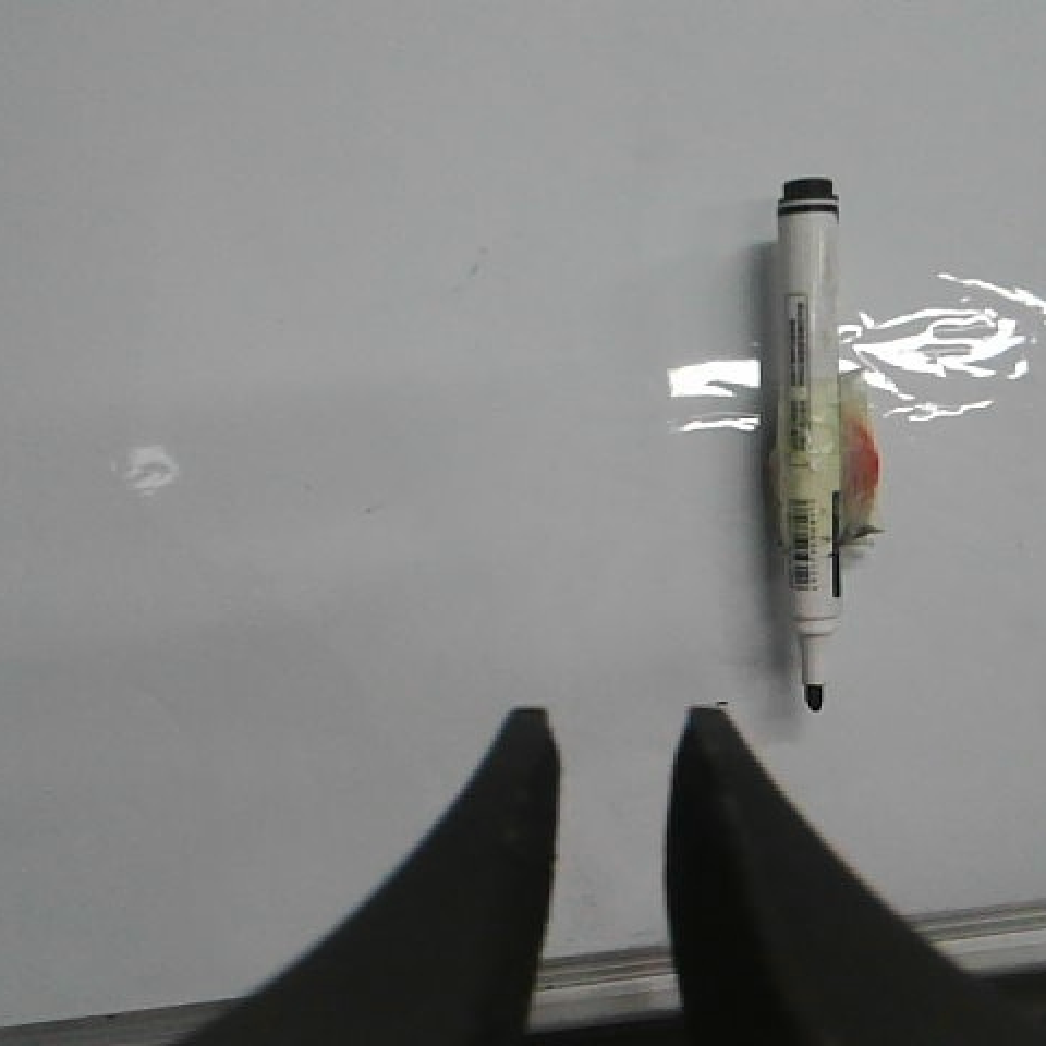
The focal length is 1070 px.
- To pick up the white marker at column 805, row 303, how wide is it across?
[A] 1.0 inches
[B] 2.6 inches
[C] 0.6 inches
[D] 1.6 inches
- [C]
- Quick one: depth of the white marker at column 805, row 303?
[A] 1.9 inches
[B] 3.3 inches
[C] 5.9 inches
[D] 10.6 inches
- [D]
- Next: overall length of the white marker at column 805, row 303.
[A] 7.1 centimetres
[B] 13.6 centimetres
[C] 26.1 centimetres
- [B]
